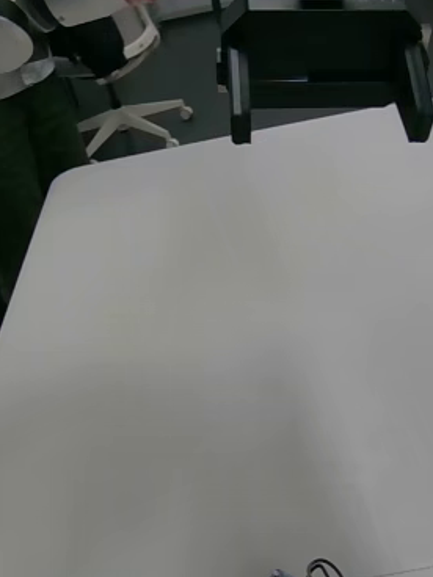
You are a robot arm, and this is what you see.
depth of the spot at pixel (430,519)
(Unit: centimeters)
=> 46 cm.
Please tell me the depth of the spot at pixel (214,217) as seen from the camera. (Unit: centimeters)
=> 95 cm.
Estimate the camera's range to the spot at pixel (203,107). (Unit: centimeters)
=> 347 cm.
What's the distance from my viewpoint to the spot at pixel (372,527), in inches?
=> 18 in.
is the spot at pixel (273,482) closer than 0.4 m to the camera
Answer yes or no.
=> No.
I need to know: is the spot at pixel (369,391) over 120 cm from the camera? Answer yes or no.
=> No.
